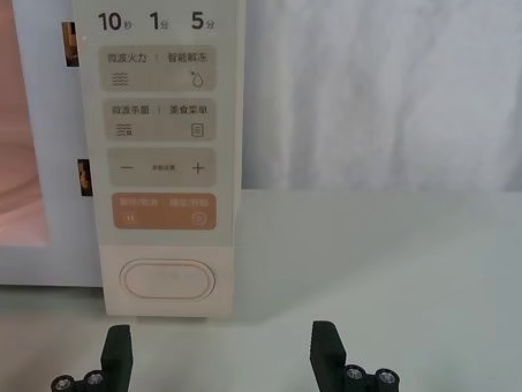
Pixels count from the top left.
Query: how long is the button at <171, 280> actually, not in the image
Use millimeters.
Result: About 56 millimeters.
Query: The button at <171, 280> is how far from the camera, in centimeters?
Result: About 27.6 centimeters.
